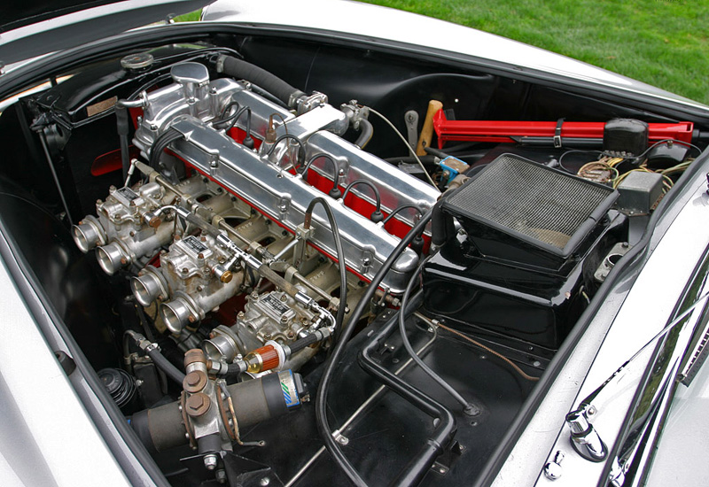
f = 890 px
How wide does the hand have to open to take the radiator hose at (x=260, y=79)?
Around 0.04m
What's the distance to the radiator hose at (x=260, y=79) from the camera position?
Around 2.13m
